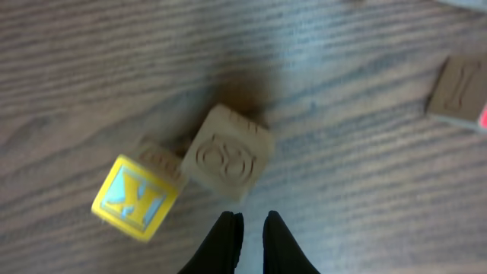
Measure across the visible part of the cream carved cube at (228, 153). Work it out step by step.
True size ≈ 3.0 cm
Edge pixels: (197, 135), (261, 172)
Size in the image = √((261 - 197)² + (172 - 135)²) = 74 px
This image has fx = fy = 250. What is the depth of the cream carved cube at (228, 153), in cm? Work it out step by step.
Distance = focal length · true size / size in the image = 250 · 3.0 / 74 = 10.1 cm
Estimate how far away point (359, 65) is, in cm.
11.9
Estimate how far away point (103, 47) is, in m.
0.122
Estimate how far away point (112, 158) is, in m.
0.134
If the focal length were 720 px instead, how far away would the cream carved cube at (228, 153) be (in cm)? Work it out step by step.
Distance = focal length · true size / size in the image = 720 · 3.0 / 74 = 29.2 cm
